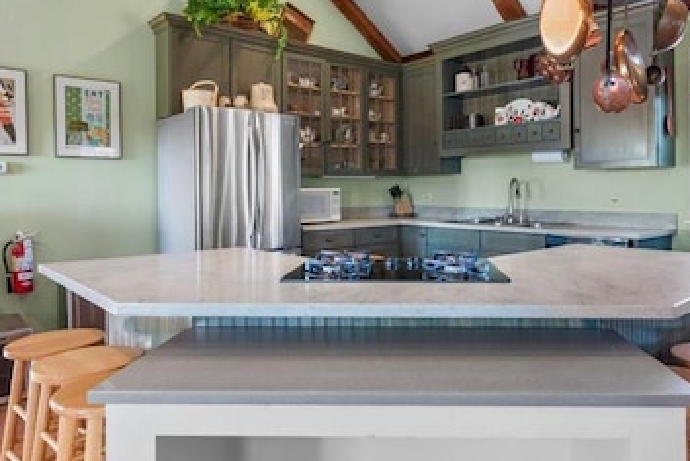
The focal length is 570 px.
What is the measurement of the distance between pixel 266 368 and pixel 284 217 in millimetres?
2838

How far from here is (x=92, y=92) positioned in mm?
4062

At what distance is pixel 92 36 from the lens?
404 centimetres

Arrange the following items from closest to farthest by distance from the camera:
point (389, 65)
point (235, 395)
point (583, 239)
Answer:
1. point (235, 395)
2. point (583, 239)
3. point (389, 65)

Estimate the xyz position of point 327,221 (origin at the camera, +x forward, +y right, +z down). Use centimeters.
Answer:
(497, -13, -9)

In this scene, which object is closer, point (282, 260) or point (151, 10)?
point (282, 260)

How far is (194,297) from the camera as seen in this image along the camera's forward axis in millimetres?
1649

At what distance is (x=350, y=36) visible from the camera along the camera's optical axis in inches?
214

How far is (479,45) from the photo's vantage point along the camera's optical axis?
466cm

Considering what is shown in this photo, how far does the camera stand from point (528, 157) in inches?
188

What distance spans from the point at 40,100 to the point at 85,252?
3.49 feet

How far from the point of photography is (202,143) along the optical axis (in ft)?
12.7

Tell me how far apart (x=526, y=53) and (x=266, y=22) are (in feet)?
7.21

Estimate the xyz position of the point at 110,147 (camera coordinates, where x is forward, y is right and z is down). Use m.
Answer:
(4.18, -1.65, -0.61)

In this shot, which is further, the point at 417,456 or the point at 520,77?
the point at 520,77

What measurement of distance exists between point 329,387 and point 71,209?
3285 millimetres

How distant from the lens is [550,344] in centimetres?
164

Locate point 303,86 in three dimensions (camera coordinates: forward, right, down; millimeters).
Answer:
(4906, -339, -1259)

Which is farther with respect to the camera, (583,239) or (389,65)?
(389,65)

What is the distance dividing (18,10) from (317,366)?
3.49 meters

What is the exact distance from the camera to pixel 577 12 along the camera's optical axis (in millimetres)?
1729

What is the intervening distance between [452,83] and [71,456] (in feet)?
14.0

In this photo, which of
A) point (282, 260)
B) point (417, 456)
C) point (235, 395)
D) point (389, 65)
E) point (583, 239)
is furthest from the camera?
point (389, 65)
